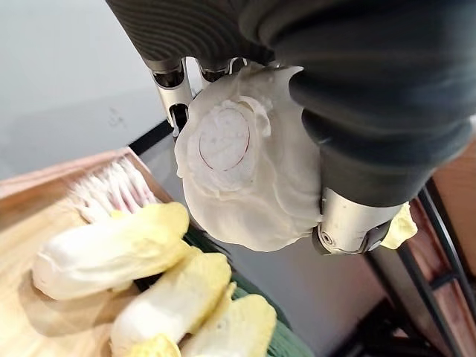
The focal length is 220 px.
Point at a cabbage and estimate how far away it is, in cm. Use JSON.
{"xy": [245, 187], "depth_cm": 9.2}
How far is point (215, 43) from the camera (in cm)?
8.3
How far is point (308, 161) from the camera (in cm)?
8.4
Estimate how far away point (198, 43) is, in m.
0.084
